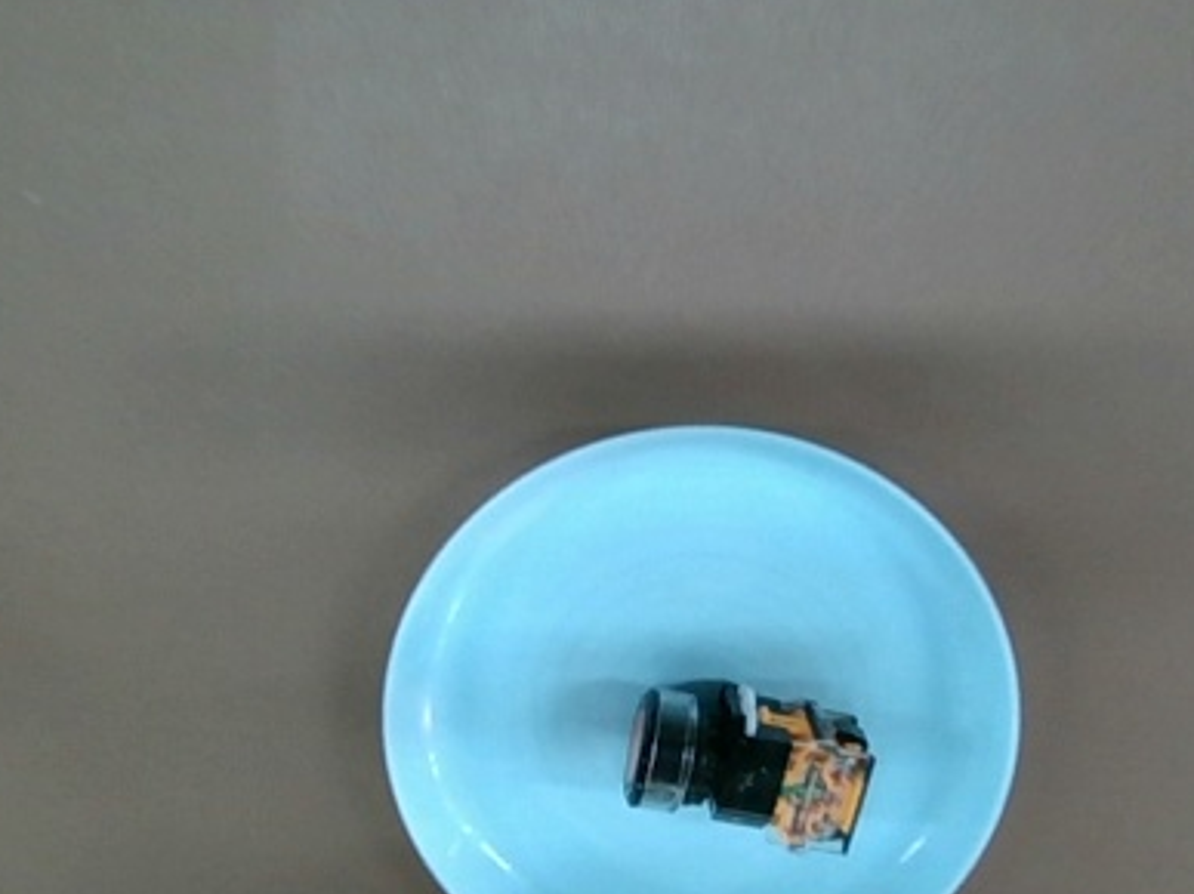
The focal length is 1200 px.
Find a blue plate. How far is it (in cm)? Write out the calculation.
Position in the image: (698, 550)
Edges: (384, 716), (1019, 716)
Apparent size = 1019 − 384 = 635 px
Real size ≈ 18.3 cm
Distance from the camera = focal length × real size / apparent size = 1200 × 18.3 / 635 = 34.6 cm
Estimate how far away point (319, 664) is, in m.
0.36
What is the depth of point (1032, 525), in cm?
34.8
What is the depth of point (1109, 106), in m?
0.32
